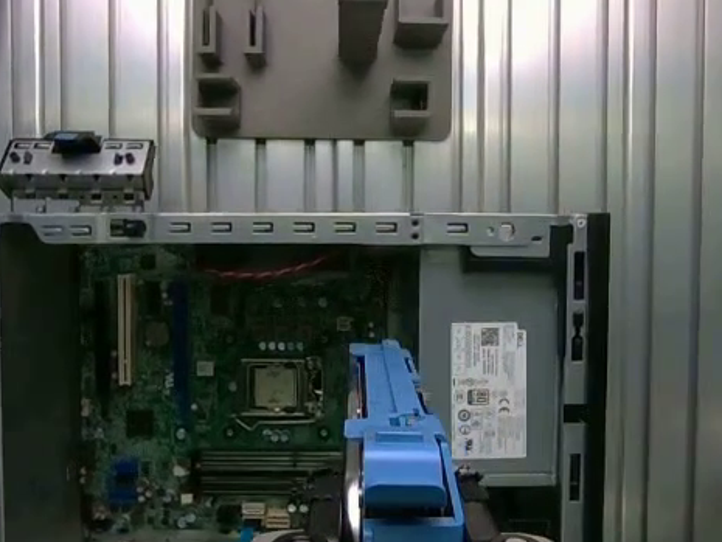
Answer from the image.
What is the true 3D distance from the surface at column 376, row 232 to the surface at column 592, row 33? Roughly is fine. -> around 302 mm
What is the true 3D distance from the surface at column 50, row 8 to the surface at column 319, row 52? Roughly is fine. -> around 221 mm
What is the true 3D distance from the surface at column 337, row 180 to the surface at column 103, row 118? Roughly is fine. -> around 197 mm
